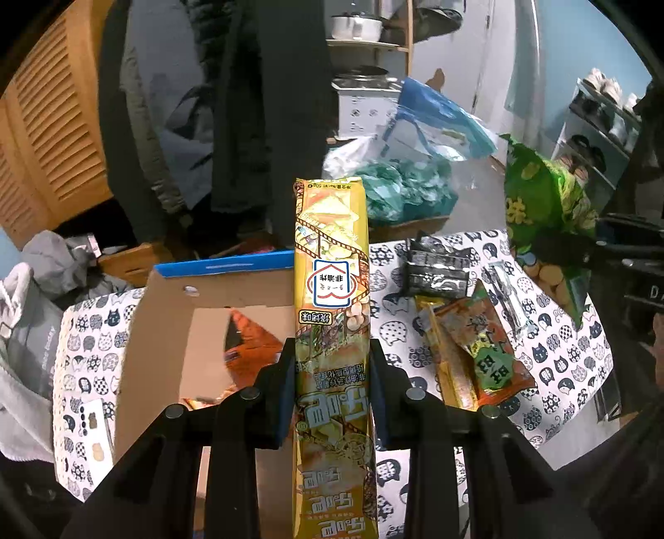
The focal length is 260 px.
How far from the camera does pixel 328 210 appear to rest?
0.129 m

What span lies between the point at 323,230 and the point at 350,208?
0.019 metres

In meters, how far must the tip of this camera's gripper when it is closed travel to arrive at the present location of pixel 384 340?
0.222

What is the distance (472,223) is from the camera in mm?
1036

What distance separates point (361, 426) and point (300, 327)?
0.053m

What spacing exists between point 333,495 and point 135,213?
645mm

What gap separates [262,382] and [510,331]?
420 mm

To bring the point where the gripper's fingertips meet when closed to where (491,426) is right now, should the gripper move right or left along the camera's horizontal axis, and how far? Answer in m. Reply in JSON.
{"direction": "right", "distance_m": 0.049}

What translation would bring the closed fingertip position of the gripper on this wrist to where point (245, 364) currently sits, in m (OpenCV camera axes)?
(-0.081, 0.047, 0.094)

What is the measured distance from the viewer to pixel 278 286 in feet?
1.000

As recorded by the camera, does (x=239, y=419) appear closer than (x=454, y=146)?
Yes

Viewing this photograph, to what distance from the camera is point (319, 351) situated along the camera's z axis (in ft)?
0.348

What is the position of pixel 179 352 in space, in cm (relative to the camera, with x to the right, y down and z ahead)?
(-21.2, 10.2, 30.1)

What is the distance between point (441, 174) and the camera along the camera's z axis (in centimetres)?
47.8

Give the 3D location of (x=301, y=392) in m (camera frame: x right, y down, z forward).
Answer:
(-0.012, 0.048, 0.100)

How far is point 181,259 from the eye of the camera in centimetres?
74.6

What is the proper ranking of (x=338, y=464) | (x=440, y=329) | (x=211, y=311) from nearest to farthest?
(x=338, y=464) < (x=440, y=329) < (x=211, y=311)

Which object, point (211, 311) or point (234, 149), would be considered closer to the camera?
point (211, 311)

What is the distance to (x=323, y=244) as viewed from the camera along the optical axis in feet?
0.410

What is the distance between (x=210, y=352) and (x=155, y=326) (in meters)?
0.089

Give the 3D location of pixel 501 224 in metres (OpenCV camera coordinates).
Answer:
(0.852, -0.276, 1.042)

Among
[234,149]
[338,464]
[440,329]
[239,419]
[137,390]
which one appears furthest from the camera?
[234,149]

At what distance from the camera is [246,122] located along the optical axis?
1.468ft

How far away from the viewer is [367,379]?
0.341ft

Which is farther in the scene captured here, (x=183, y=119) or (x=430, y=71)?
(x=430, y=71)

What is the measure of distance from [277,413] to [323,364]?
0.036m

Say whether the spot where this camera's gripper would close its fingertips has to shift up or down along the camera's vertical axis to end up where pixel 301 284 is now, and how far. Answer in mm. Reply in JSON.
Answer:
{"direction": "up", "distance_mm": 33}
